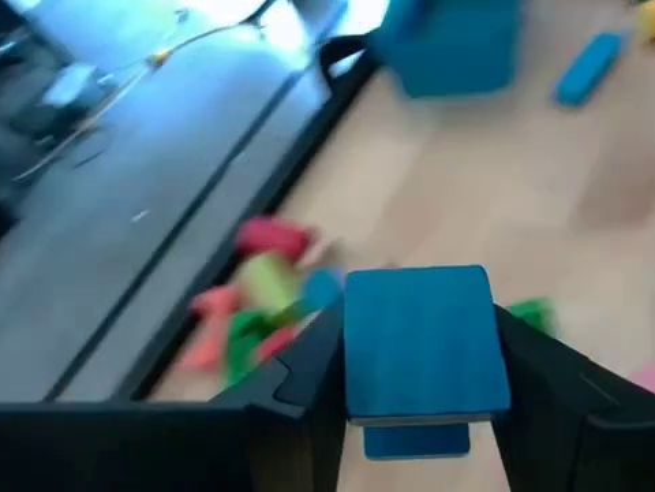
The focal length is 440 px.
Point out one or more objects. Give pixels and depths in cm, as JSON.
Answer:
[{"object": "blue block", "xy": [420, 340], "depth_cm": 8.1}]

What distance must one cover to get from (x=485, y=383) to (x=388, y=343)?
0.061 feet

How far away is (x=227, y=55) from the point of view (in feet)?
8.457

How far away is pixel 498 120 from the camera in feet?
1.219

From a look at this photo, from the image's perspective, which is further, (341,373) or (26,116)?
(26,116)

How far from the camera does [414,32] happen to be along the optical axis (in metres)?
0.423

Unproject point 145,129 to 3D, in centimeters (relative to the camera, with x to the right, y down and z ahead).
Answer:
(-98.3, -63.3, 248.5)

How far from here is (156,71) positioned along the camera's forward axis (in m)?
2.814

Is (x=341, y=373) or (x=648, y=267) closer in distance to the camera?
(x=341, y=373)

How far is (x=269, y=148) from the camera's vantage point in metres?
1.950

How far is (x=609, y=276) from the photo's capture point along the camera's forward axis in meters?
0.266

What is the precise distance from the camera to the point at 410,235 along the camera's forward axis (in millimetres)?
344

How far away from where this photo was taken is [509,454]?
8.1cm

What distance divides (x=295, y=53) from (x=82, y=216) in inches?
52.46

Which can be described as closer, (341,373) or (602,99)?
(341,373)

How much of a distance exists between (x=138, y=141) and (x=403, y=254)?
2.418m

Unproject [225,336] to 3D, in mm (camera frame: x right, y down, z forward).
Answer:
(-72, 65, 324)

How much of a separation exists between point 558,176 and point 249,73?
2.315 m
